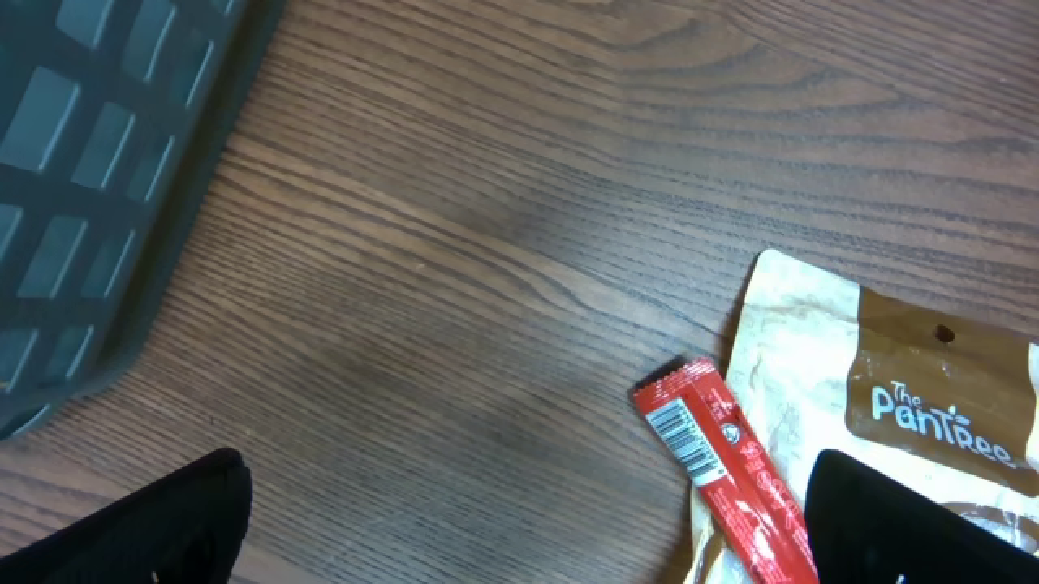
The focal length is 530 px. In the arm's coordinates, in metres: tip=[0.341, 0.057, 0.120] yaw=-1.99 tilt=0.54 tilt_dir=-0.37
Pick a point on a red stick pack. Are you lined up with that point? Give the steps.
Red stick pack: at (687, 404)
Going straight down, the gripper lands at: (527, 398)
Gap right in the picture: about 0.063 m
Gap up in the picture: about -0.001 m
Picture right, in the arm's axes = (cos(yaw), sin(yaw)) = (cos(-1.99), sin(-1.99)) = (-0.407, -0.913)
Picture up, in the arm's axes = (-sin(yaw), cos(yaw)) = (0.913, -0.407)
Move = gap right * picture right + gap up * picture up = 0.063 * (-0.407, -0.913) + (-0.001) * (0.913, -0.407) = (-0.027, -0.057) m
Target = tip + move = (0.341, 0.057) + (-0.027, -0.057) = (0.314, 0.000) m
Length of the move = sqrt((-0.027)^2 + (-0.057)^2) = 0.063 m
Lined up (within 0.02 m)? 0.063 >= 0.02, so no
